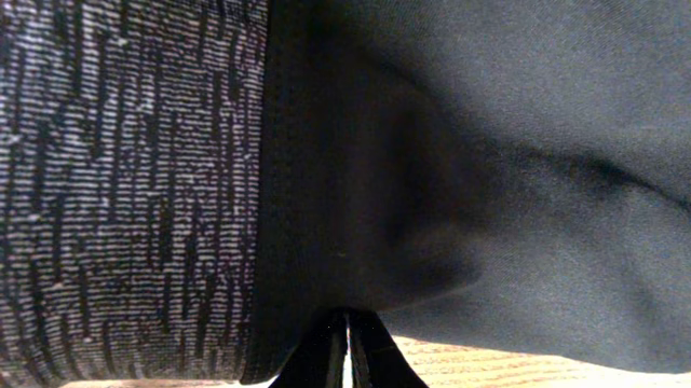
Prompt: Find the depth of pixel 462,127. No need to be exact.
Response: ~4 inches.

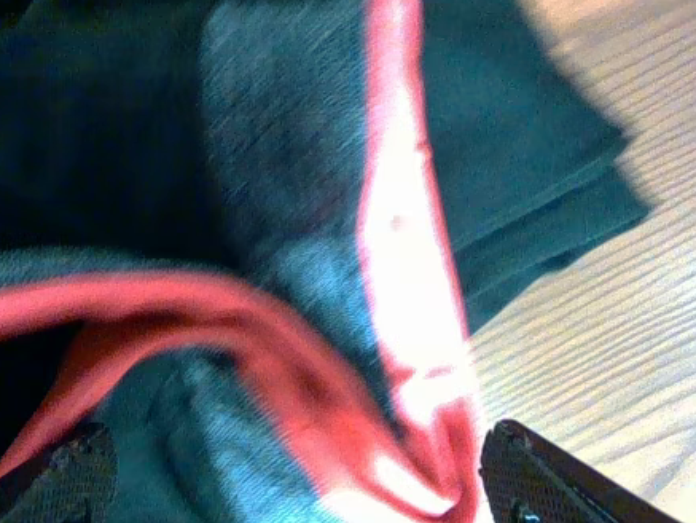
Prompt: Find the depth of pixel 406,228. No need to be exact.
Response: ~6 inches.

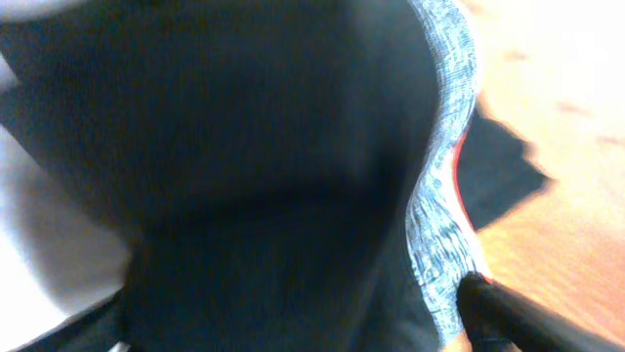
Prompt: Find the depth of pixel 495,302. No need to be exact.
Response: ~3 inches.

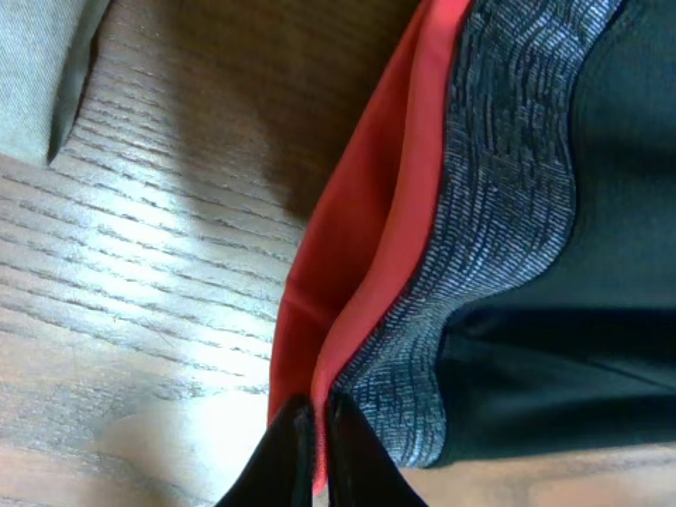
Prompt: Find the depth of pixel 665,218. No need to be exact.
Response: ~7 inches.

